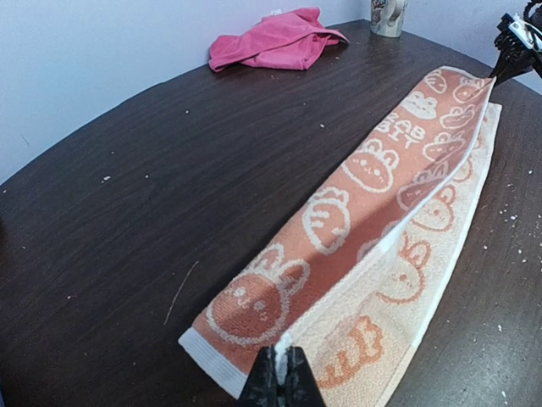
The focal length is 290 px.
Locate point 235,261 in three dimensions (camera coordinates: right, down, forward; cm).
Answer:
(-3.3, 3.7, 21.0)

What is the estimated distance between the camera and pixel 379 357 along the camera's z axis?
15.7 cm

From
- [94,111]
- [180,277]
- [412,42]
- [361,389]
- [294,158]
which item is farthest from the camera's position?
[412,42]

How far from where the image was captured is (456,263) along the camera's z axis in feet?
0.640

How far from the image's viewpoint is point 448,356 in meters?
0.153

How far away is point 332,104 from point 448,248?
0.228 m

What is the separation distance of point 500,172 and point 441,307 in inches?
7.72

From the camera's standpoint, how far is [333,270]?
0.195 meters

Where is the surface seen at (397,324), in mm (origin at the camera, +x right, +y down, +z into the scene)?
(79, 74, 168)

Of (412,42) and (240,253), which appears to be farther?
(412,42)

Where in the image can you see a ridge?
(398, 229)

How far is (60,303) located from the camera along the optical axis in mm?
186

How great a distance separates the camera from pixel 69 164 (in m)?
0.305

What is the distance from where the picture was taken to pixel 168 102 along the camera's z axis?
37.5 cm

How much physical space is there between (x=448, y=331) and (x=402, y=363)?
43 millimetres

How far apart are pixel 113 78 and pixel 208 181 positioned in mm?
282

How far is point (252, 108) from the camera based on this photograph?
34.4cm
